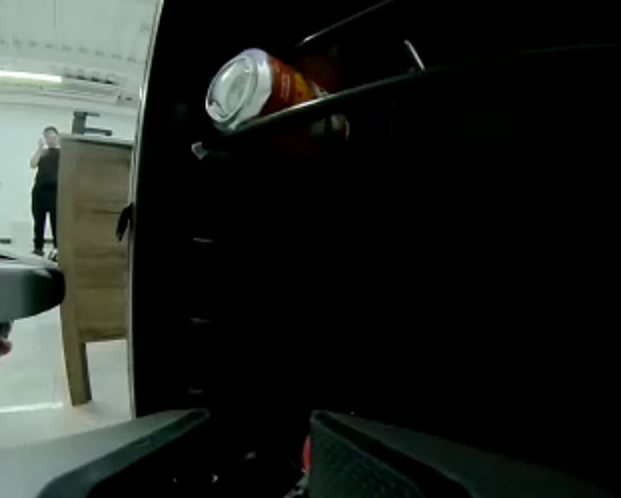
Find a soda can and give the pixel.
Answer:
[260, 87]

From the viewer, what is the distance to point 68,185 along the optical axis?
631 mm

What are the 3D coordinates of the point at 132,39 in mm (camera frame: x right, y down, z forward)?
(-2280, -2879, 3236)

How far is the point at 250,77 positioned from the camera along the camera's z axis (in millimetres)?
179

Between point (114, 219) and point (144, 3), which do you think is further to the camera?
point (144, 3)

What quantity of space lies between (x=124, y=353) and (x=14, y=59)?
484.7cm

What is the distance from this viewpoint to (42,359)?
870mm

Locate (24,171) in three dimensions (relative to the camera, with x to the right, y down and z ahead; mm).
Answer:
(-4938, -1464, 3927)

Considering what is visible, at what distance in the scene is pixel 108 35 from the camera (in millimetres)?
3034

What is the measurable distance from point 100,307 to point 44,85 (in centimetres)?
562.1

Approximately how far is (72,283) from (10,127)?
590.0cm

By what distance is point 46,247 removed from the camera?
10.833ft

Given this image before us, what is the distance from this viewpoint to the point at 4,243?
380.2 cm

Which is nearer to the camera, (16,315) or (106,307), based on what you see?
(16,315)

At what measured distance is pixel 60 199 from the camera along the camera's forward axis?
0.624 m

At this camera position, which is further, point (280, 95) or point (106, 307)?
point (106, 307)

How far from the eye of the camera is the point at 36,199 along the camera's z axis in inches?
114.30

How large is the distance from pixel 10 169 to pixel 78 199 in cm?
569.8
